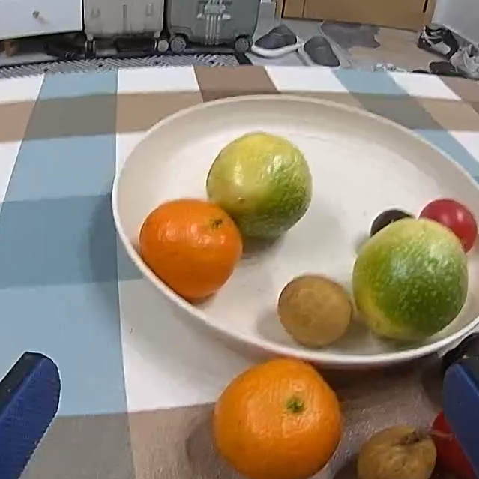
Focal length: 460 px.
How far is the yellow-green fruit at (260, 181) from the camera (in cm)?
19.7
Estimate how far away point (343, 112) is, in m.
0.290
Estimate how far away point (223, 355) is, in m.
0.175
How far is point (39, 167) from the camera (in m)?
0.255
